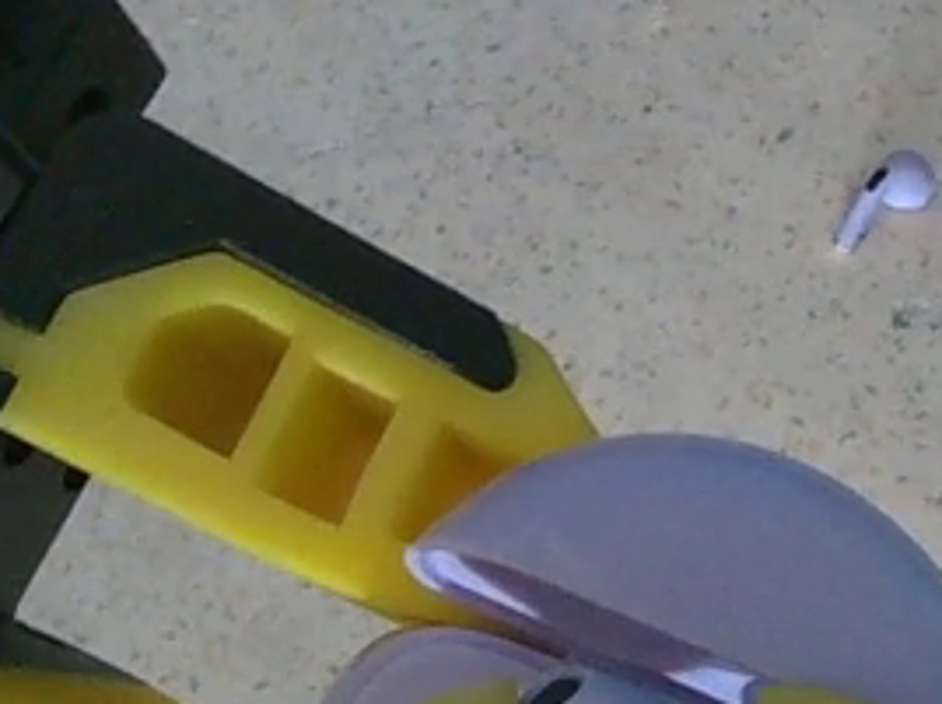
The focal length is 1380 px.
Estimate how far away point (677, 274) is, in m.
0.380
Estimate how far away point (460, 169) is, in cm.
40.6
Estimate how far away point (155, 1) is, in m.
0.452
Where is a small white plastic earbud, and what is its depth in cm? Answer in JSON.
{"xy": [901, 183], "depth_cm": 36.8}
